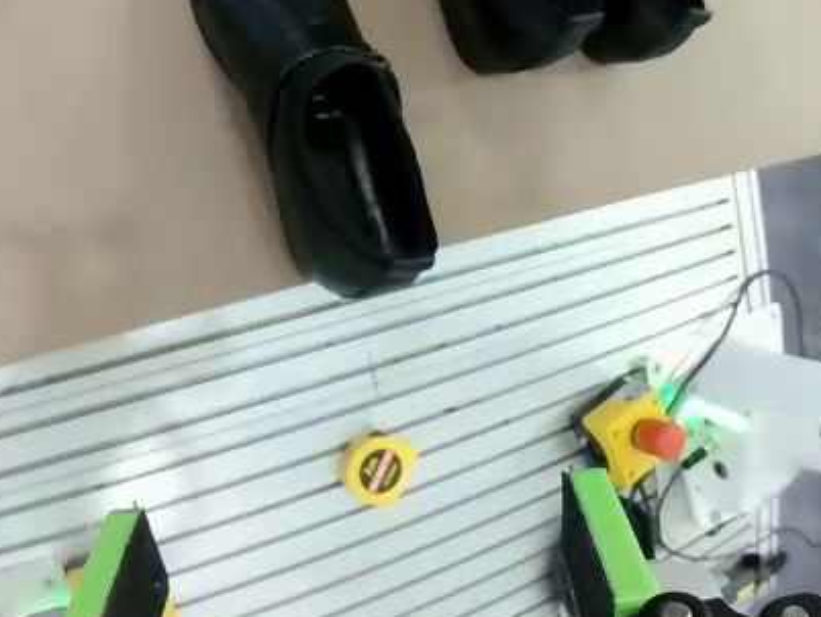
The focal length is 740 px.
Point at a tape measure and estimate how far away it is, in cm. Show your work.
Pixel: (378, 464)
Endpoints: (366, 501), (387, 435)
Span in pixels = sqrt((387 - 366)^2 + (501 - 435)^2) = 69 px
Physical span ≈ 6.1 cm
Distance = focal length * physical span / span in pixels = 740 * 6.1 / 69 = 65.4 cm
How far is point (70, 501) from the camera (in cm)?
54.5
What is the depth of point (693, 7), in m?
0.467
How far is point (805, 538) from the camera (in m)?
2.043
